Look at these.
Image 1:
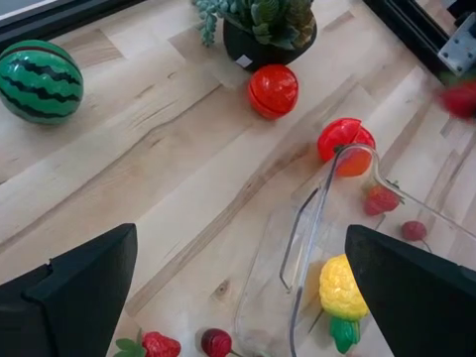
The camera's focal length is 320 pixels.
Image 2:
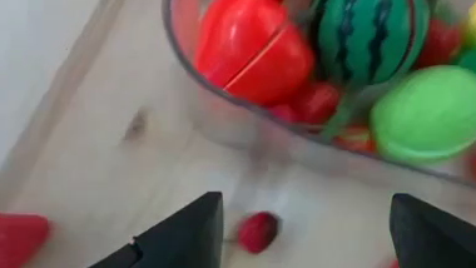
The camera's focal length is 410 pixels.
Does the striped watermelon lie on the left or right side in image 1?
left
